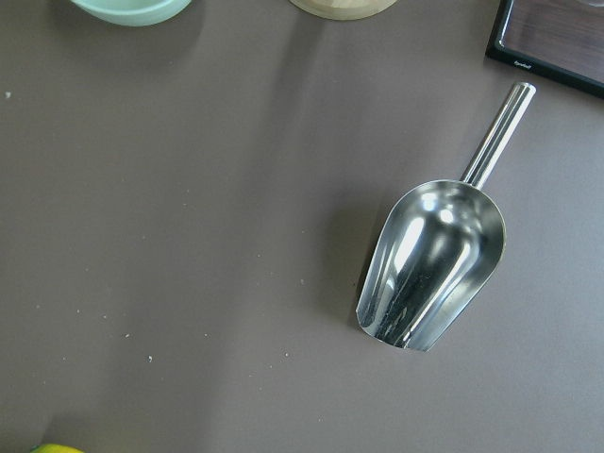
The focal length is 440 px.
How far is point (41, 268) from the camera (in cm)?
36.3
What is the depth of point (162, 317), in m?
0.37
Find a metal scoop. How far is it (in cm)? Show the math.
Position in the image: (441, 243)
Edge pixels: (418, 187), (504, 246)
Size in pixels = sqrt((504 - 418)^2 + (246 - 187)^2) = 104 px
Physical size: about 8.3 cm
Depth = focal length * physical size / size in pixels = 440 * 8.3 / 104 = 35.1 cm
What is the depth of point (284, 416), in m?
0.37
